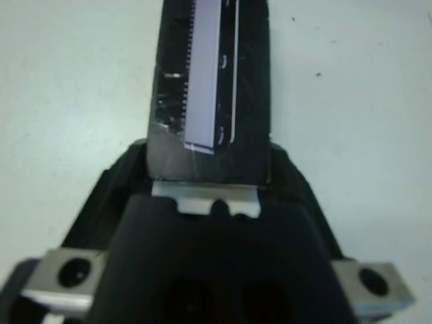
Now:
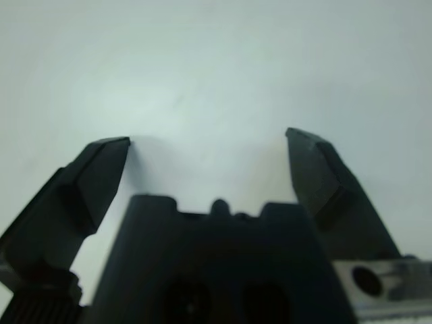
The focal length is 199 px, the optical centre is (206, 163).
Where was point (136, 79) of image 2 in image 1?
out of view
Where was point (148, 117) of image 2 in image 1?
out of view
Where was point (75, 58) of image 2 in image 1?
out of view
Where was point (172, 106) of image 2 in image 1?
out of view
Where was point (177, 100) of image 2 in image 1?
out of view
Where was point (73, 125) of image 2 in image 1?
out of view
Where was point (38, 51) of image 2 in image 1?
out of view
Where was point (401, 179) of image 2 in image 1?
out of view
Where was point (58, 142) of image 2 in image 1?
out of view
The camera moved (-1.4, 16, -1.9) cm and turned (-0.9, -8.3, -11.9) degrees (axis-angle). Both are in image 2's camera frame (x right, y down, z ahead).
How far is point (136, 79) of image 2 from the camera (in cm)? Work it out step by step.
Match in image 1: out of view, so can't triangulate
Depth ≈ 13.1 cm
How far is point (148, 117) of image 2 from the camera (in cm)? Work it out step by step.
Match in image 1: out of view, so can't triangulate
Depth ≈ 13.1 cm
